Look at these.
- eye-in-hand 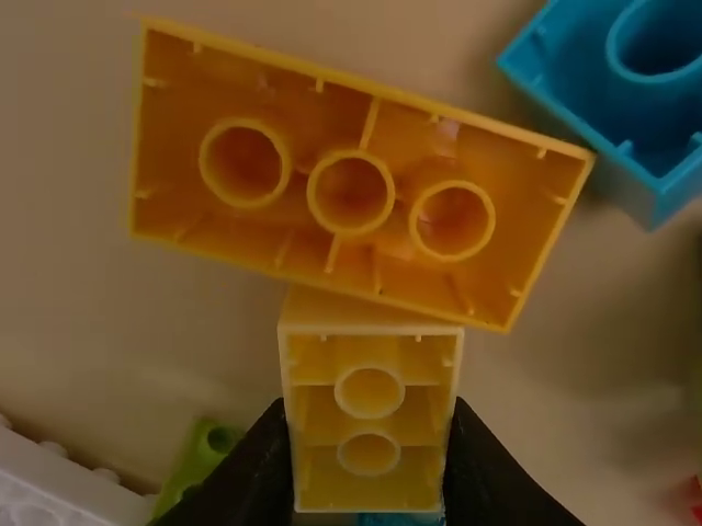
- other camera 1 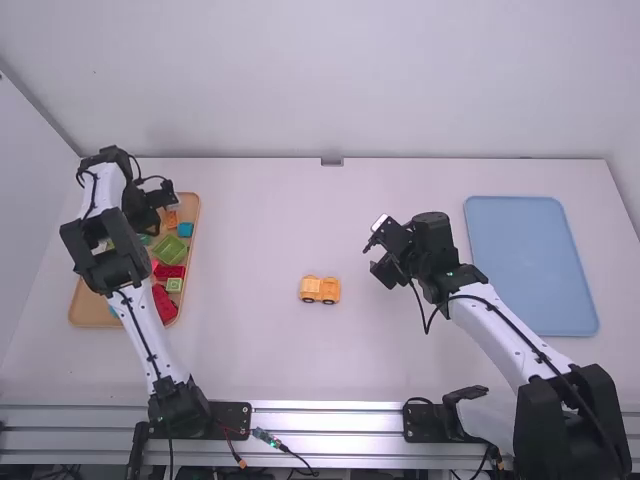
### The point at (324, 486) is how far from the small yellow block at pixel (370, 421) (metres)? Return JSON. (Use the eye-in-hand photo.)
{"value_m": 0.020}

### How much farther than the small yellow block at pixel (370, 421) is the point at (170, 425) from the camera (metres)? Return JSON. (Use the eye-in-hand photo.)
{"value_m": 0.032}

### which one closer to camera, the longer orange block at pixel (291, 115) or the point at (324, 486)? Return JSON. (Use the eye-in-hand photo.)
{"value": "longer orange block at pixel (291, 115)"}

